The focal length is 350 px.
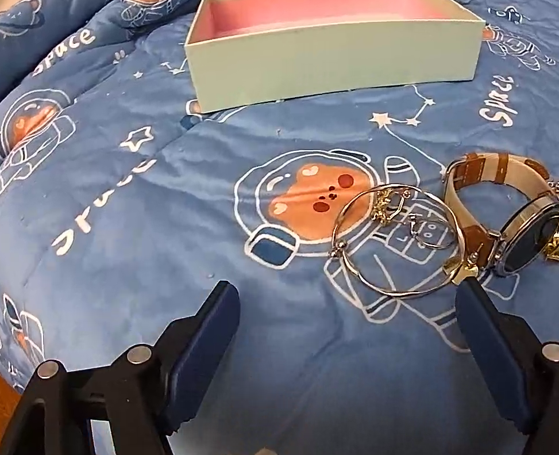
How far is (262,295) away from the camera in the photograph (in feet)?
0.429

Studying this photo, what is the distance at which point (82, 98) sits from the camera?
242 mm

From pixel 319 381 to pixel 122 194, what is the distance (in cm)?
13.2

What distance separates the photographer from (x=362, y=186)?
0.160 meters

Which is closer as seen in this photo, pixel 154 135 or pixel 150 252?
pixel 150 252

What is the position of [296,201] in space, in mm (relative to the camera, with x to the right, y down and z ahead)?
(8, -12, 159)

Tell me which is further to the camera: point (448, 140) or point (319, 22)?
point (319, 22)

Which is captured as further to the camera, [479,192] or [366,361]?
[479,192]

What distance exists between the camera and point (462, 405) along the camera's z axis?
0.094 meters

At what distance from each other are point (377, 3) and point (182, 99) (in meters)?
0.221

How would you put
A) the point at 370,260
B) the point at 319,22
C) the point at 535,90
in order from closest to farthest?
the point at 370,260 < the point at 535,90 < the point at 319,22

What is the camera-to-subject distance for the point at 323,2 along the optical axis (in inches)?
11.48

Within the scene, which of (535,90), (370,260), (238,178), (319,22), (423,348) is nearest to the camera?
(423,348)

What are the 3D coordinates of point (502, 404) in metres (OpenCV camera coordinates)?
(0.051, 0.045, 0.065)

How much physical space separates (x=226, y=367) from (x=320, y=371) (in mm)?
32

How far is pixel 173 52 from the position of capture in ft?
0.908

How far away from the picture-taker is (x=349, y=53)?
19.4cm

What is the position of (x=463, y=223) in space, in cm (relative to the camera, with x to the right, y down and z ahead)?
(7.6, 0.0, 13.2)

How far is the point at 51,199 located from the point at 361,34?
20.8 cm

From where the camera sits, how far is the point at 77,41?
0.880ft

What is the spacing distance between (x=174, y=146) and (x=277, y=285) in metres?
0.111

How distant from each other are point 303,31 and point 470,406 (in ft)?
0.659

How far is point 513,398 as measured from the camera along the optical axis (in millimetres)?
61
